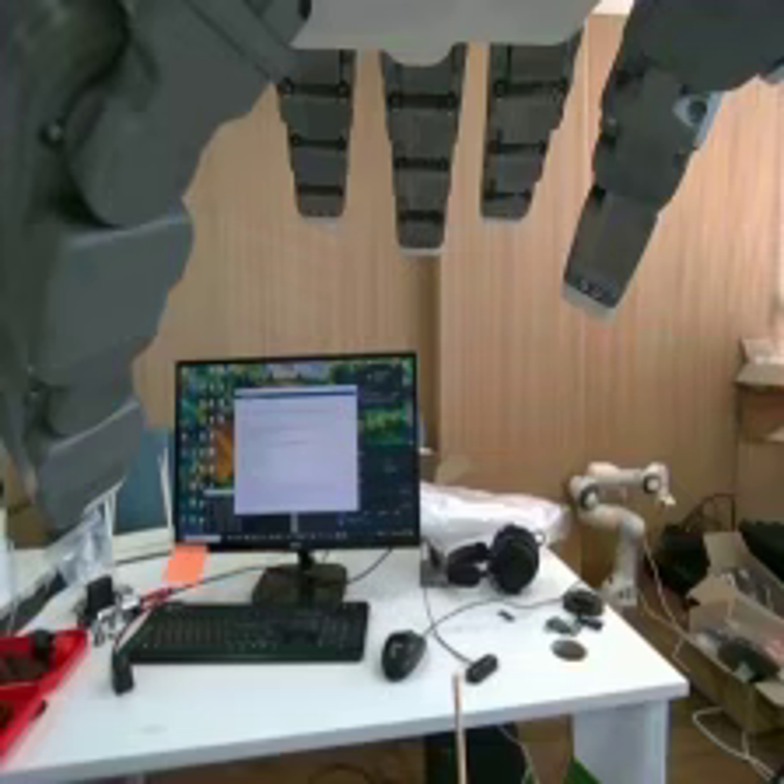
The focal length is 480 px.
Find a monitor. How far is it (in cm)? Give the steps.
Position in the image: (313, 453)
Edge pixels: (176, 453), (414, 453)
Size in the image = 414 - 176 = 238 px
Real size ≈ 53.2 cm
Distance = focal length * real size / size in the image = 480 * 53.2 / 238 = 107.3 cm
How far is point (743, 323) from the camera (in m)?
3.050
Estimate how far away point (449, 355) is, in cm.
265.0
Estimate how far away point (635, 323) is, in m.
2.921
